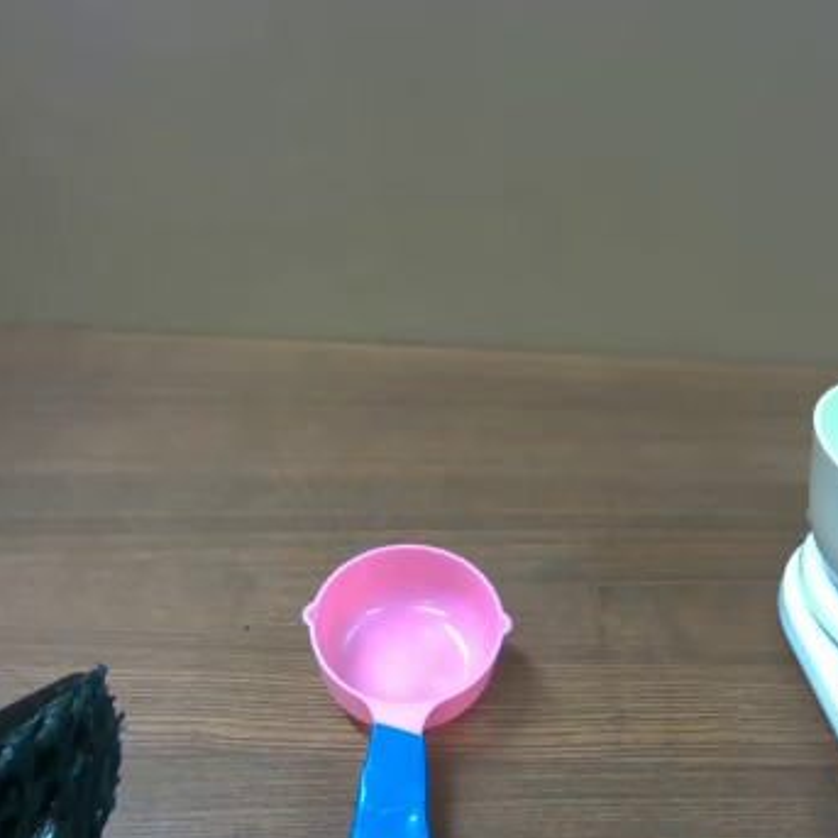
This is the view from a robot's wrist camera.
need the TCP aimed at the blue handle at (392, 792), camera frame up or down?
down

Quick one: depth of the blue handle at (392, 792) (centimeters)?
25

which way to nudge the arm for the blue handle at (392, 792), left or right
left

